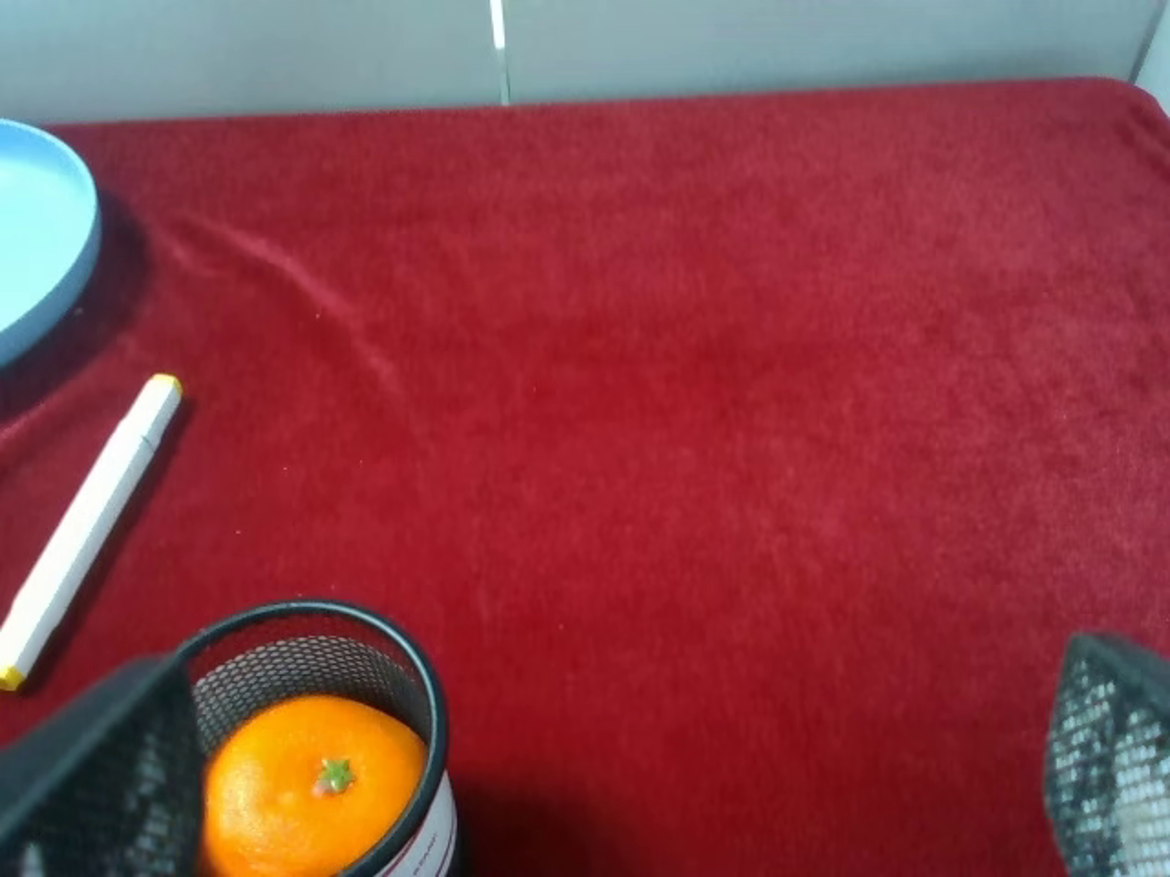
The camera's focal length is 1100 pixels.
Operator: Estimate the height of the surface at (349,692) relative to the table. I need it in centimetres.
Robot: 4.9 cm
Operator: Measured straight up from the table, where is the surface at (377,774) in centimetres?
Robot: 6.4 cm
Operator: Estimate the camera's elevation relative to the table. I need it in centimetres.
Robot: 36.7 cm
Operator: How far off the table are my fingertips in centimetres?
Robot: 25.5 cm
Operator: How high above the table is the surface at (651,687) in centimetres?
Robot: 0.0 cm
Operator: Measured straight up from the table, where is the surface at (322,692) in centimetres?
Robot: 5.1 cm
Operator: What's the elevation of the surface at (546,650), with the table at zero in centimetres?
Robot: 0.0 cm
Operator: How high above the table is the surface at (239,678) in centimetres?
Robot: 7.1 cm
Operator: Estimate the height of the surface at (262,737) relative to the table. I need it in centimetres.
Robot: 6.7 cm
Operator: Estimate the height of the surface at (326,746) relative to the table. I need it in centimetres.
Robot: 6.6 cm
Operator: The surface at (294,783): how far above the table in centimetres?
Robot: 6.9 cm
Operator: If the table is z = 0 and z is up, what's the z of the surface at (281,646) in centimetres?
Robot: 7.5 cm
